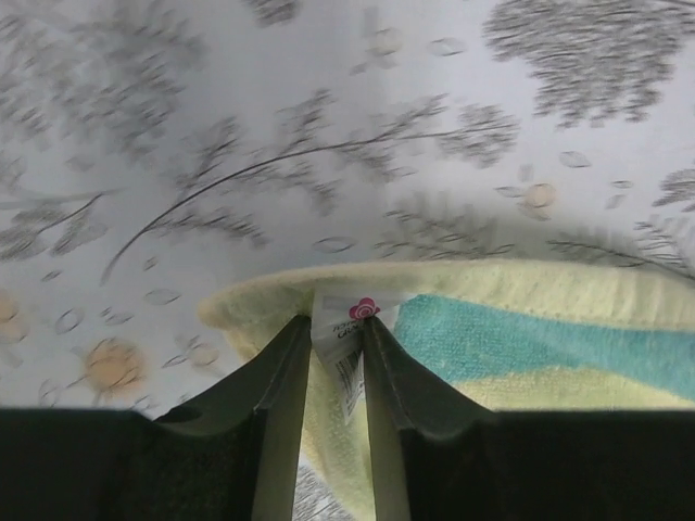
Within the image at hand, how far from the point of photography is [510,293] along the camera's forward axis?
0.150 m

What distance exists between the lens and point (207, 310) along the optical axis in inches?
5.84

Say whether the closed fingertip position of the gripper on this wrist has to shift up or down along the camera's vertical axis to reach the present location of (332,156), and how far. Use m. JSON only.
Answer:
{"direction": "up", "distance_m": 0.051}

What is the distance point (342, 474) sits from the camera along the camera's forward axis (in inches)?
6.55

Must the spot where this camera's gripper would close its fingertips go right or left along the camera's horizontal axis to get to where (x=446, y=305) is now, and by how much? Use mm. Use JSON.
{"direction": "right", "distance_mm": 36}

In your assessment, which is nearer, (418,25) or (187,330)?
(418,25)

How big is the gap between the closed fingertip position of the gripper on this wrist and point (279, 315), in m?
0.018

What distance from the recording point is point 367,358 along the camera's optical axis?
12.5 centimetres

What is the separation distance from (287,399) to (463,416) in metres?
0.035

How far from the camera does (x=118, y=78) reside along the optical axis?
12.5 cm

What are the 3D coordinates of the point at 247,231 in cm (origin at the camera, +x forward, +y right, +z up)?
(14.2, -3.1, 0.9)

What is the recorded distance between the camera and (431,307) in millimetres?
151

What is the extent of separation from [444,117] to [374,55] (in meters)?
0.026

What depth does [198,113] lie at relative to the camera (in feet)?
0.426

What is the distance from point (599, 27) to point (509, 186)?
0.160 ft

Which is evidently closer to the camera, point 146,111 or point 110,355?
point 146,111

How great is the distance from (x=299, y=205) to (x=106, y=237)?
0.192 feet

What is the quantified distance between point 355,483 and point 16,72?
0.542 ft

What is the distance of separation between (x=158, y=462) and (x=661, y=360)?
0.176m

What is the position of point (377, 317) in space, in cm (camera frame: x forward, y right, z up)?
(14.6, 0.9, -1.8)

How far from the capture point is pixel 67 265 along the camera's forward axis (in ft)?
0.461

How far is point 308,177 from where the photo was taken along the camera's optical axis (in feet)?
0.452

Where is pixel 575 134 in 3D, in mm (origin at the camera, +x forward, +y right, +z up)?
(139, 68, 38)

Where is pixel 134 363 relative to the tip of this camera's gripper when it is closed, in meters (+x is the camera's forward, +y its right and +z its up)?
(0.004, -0.067, -0.013)
